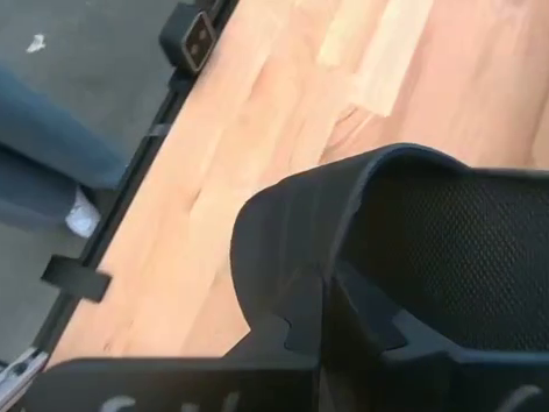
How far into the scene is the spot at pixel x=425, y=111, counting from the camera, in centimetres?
36.8 centimetres.
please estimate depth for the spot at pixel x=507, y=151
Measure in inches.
13.8 inches.
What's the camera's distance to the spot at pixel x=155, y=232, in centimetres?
35.5 centimetres.
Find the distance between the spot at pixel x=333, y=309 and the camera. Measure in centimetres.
8.8 centimetres.
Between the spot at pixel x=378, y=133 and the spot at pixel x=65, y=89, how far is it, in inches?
54.5 inches.
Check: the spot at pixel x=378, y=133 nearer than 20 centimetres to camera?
No.
